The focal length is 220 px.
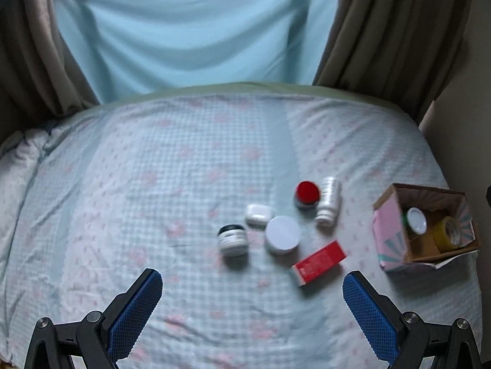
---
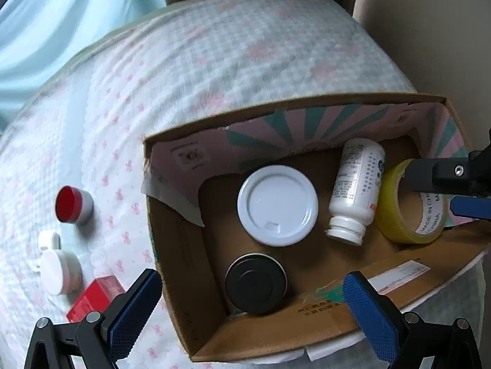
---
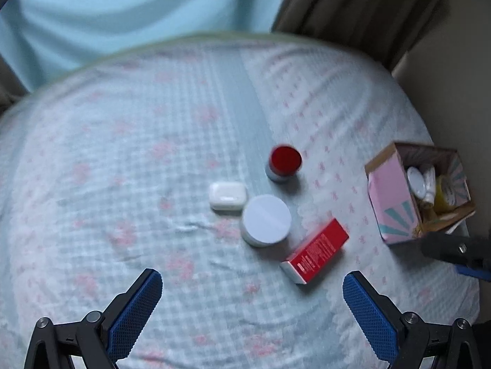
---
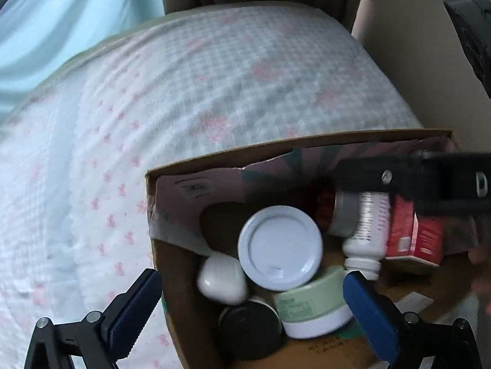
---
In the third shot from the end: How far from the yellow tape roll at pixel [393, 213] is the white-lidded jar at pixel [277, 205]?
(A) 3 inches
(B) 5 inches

B

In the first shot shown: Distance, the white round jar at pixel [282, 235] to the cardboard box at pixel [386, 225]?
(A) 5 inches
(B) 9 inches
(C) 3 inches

B

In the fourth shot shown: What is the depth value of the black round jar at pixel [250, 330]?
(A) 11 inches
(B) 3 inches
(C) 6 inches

C

